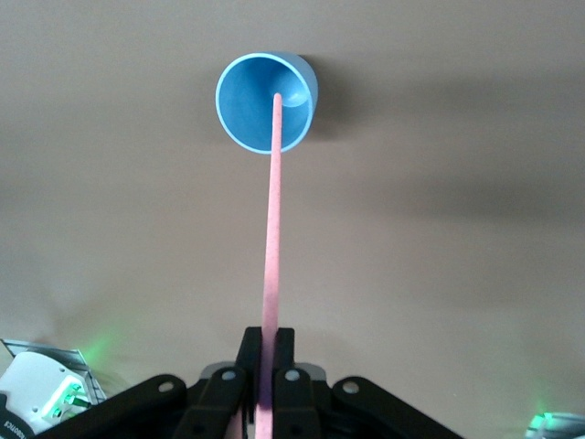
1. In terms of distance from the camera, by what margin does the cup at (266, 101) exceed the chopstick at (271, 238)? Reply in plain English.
The cup at (266, 101) is more remote from the camera than the chopstick at (271, 238) by 17.6cm.
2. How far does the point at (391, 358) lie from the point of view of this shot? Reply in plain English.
The distance between the lens and the point at (391, 358) is 54.2cm.
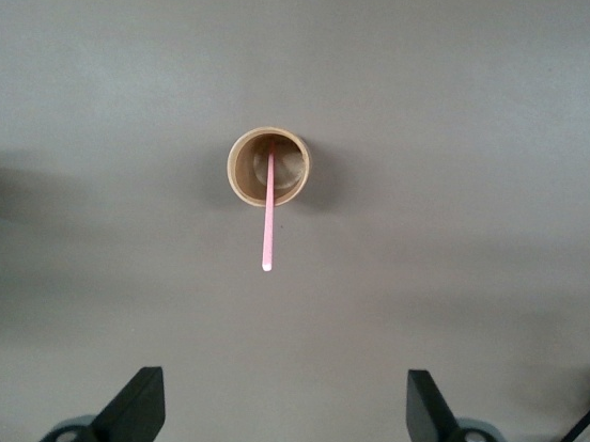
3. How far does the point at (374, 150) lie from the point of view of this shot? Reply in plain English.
The distance between the lens and the point at (374, 150) is 52.5cm.
